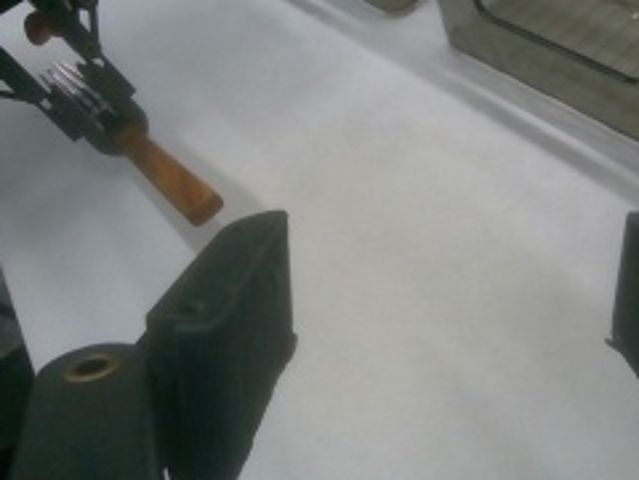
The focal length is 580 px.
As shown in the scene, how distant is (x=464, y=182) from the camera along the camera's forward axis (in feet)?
0.757

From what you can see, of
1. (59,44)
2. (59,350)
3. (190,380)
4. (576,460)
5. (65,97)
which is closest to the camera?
(190,380)

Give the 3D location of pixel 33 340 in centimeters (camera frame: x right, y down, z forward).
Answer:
(-12.3, 4.3, 27.4)

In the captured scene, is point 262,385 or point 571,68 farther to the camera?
point 571,68

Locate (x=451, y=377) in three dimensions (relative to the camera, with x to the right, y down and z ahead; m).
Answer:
(0.044, 0.046, 0.191)

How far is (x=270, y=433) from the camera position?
0.206m

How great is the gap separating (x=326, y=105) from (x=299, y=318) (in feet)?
0.378

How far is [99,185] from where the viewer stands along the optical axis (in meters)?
0.318

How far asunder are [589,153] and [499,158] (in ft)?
0.118

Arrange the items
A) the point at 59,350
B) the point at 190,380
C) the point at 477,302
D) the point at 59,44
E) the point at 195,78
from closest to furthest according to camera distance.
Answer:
the point at 190,380
the point at 477,302
the point at 59,350
the point at 195,78
the point at 59,44

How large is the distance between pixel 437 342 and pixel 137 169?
7.52 inches

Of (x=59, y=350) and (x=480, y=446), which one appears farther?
(x=59, y=350)

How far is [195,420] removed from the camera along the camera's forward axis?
0.072m

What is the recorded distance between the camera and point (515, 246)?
0.207 metres

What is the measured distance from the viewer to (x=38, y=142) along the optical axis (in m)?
0.360

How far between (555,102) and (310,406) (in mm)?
158

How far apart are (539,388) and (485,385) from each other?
0.017 metres

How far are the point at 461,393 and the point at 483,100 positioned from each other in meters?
0.133

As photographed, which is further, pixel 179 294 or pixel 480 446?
pixel 480 446

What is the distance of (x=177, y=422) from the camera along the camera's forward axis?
0.236ft

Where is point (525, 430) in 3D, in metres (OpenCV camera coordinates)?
(0.063, 0.058, 0.173)

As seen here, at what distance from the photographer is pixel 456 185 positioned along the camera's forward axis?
23.2 centimetres

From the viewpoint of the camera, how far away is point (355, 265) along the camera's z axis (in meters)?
0.230
